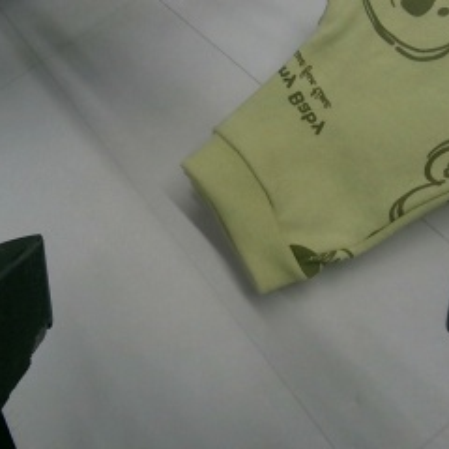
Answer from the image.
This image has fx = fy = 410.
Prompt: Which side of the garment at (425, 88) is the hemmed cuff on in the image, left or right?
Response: Left

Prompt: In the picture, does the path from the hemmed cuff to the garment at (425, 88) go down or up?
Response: Up

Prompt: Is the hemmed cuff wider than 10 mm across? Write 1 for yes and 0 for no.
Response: 1

